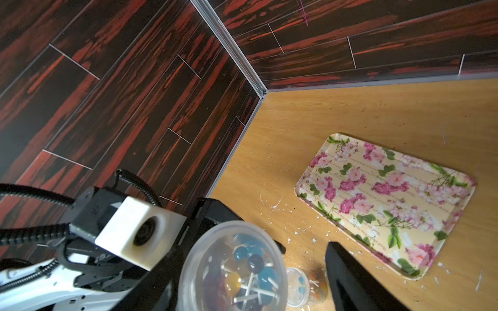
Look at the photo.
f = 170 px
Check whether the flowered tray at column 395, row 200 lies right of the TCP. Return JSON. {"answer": true}
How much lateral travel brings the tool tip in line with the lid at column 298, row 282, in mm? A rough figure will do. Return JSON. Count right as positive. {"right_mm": 80}
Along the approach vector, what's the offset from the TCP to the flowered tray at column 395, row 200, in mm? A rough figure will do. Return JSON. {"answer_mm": 231}
